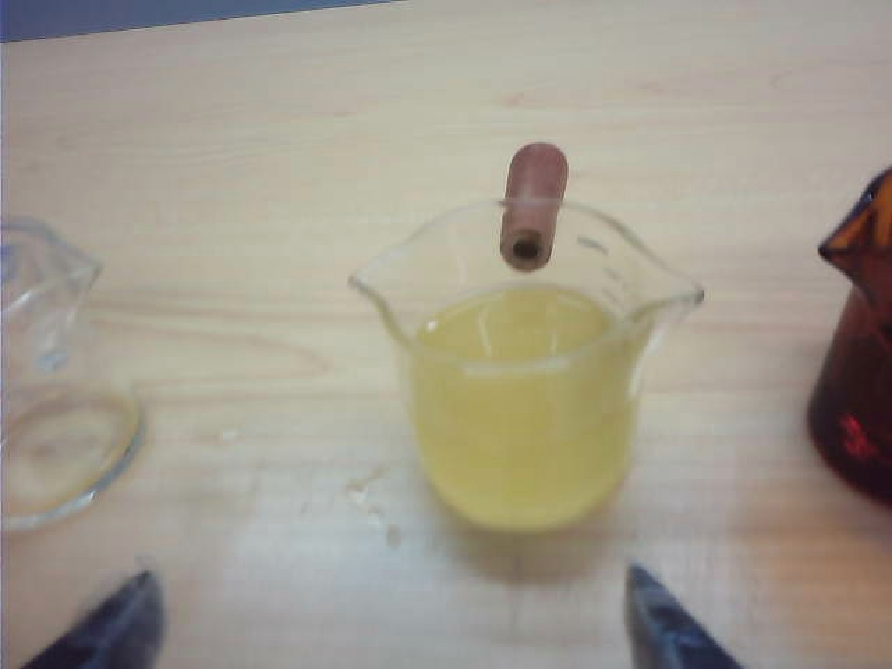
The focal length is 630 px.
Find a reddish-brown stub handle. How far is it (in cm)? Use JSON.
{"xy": [537, 173], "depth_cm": 18.6}
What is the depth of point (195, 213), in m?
0.283
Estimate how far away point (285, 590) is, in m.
0.148
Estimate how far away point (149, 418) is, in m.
0.193
